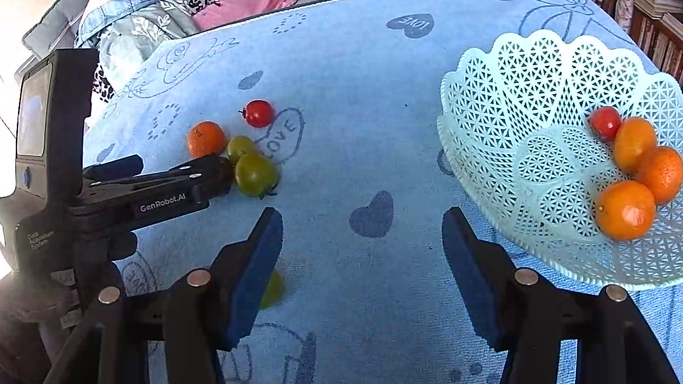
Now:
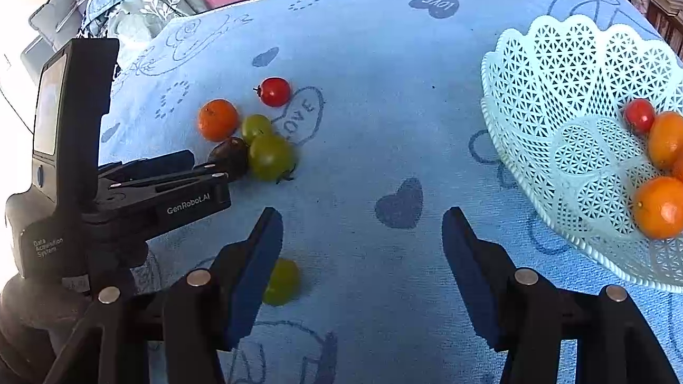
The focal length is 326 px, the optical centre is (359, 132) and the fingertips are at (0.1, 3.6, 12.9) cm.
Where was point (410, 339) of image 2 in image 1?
[387, 339]
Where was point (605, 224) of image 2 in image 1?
[567, 228]
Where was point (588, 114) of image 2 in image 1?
[554, 124]
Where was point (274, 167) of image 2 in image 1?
[258, 183]
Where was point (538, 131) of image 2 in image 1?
[502, 143]
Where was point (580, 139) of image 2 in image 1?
[545, 149]
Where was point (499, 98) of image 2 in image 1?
[459, 114]
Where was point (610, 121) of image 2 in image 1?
[577, 129]
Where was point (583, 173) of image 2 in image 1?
[546, 181]
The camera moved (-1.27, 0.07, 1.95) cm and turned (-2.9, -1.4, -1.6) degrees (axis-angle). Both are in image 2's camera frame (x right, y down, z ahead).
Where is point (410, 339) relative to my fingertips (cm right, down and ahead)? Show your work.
Same point in image 1: (387, 339)
Lens distortion: too large to triangulate
Estimated depth ≈ 14.5 cm
Right of the camera ≈ 2.7 cm
Down from the camera ≈ 10.9 cm
Offset = (right, down, depth) - fingertips = (2.7, 10.9, 14.5) - (0.1, 3.6, 12.9) = (2.6, 7.3, 1.6) cm
Between the fingers? no
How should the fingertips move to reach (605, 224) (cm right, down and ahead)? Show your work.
Same point in image 1: (567, 228)
Lens distortion: too large to triangulate
Estimated depth ≈ 14.5 cm
Right of the camera ≈ 14.5 cm
Down from the camera ≈ 5.4 cm
Offset = (right, down, depth) - fingertips = (14.5, 5.4, 14.5) - (0.1, 3.6, 12.9) = (14.4, 1.8, 1.6) cm
Between the fingers? no
